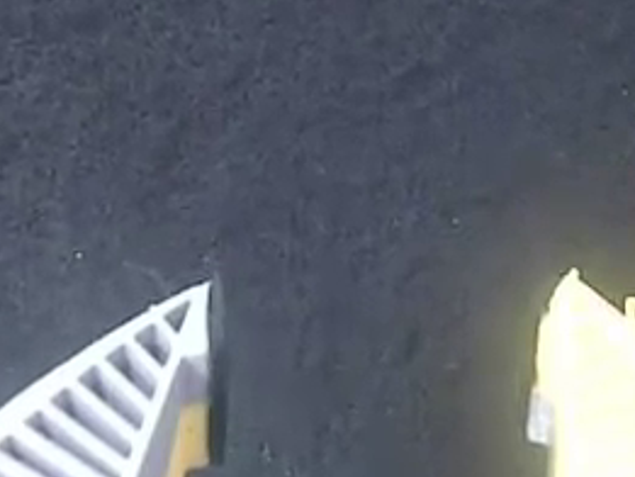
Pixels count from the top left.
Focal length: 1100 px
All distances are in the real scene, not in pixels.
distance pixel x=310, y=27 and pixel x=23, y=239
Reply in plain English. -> Looks like 79 mm.
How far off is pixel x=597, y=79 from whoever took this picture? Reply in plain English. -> Somewhere near 243 mm.
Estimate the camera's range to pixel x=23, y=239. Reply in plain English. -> Depth: 220 mm.
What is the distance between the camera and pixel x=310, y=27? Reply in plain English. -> That's 247 mm.
